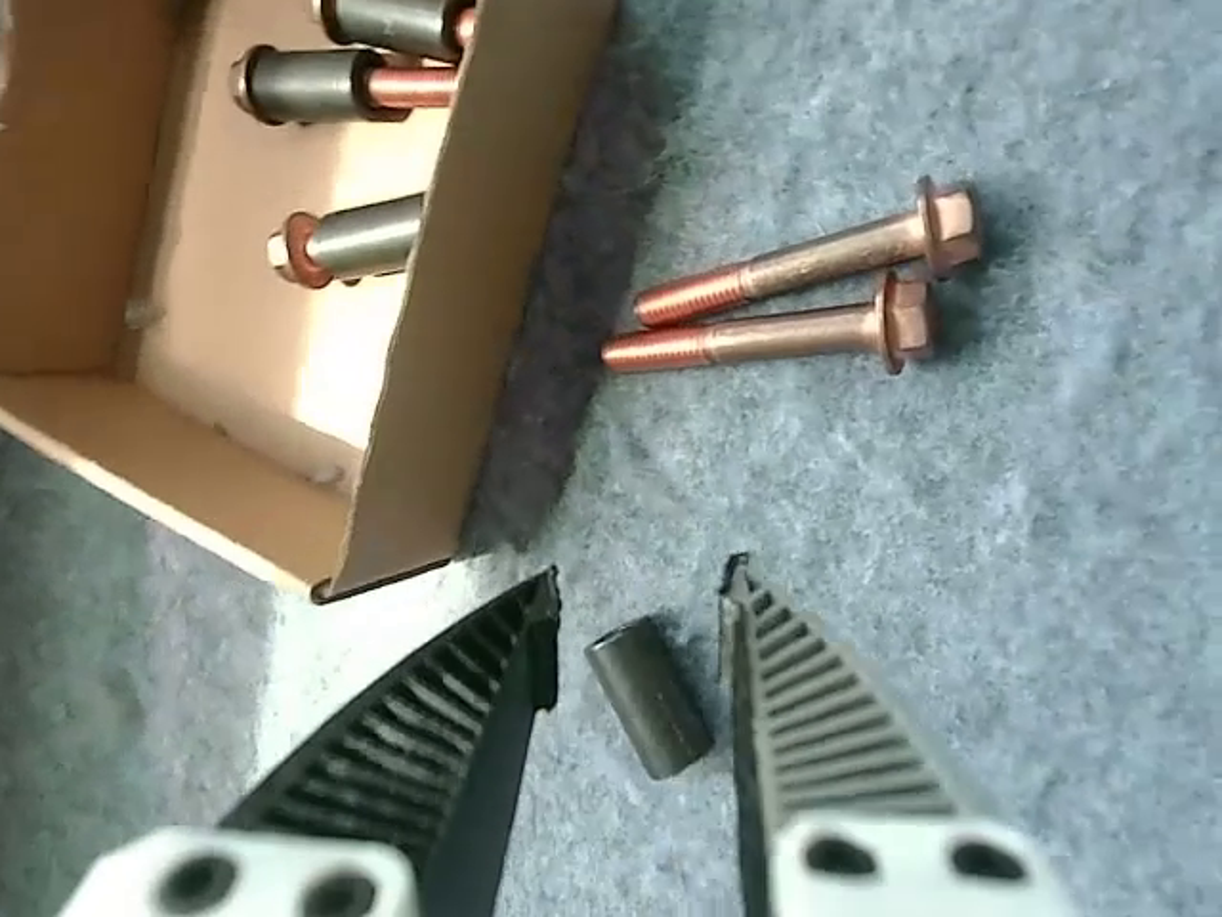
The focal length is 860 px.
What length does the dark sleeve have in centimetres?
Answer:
3.5 cm
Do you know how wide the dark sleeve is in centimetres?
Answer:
1.8 cm
